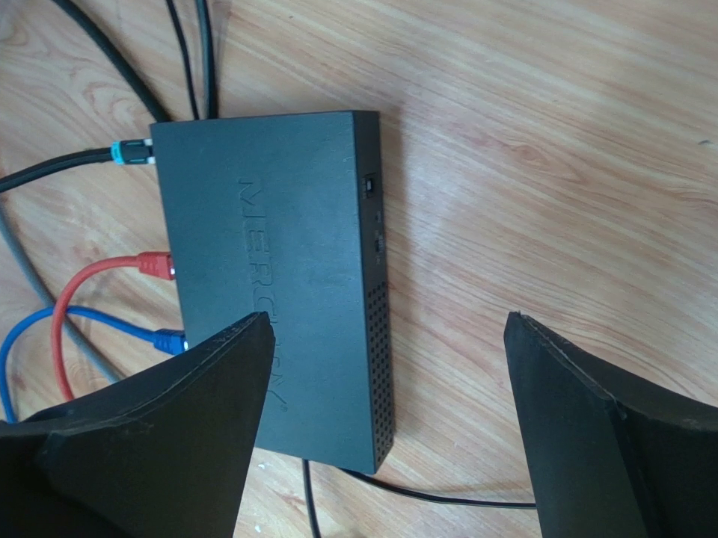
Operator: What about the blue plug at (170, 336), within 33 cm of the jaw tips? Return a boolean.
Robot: True
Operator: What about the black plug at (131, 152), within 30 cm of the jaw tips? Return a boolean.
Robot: True
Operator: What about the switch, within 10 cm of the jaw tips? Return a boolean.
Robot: True
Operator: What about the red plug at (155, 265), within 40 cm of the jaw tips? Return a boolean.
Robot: True
